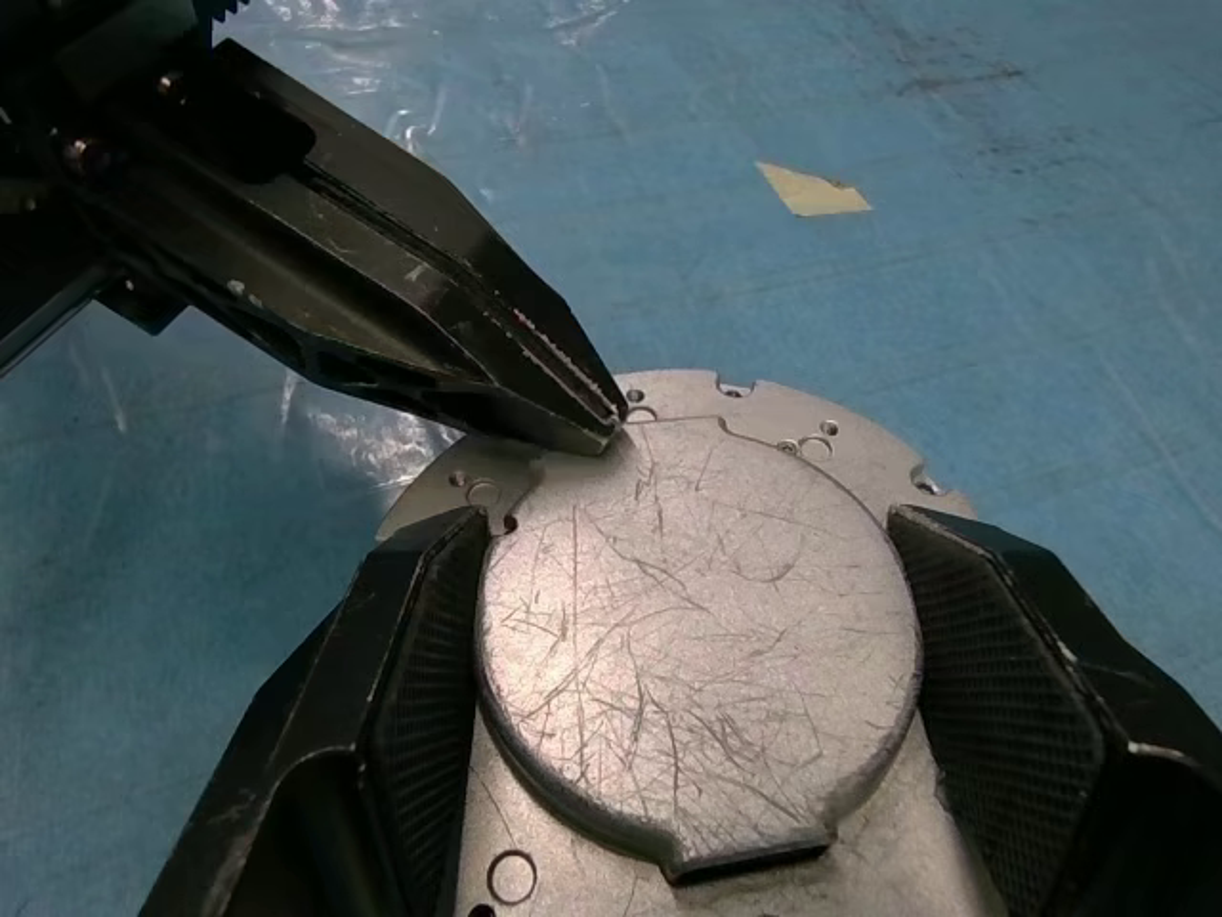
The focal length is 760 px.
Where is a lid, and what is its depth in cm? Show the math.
Pixel: (695, 631)
Endpoints: (515, 536), (888, 760)
Span in pixels = sqrt((888 - 515)^2 + (760 - 536)^2) = 435 px
True span: about 5.0 cm
Depth = focal length * true span / span in pixels = 760 * 5.0 / 435 = 8.7 cm
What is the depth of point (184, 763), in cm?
12.4
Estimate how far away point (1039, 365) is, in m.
0.186
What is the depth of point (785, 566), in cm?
9.3
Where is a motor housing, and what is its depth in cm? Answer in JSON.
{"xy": [802, 413], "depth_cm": 11.8}
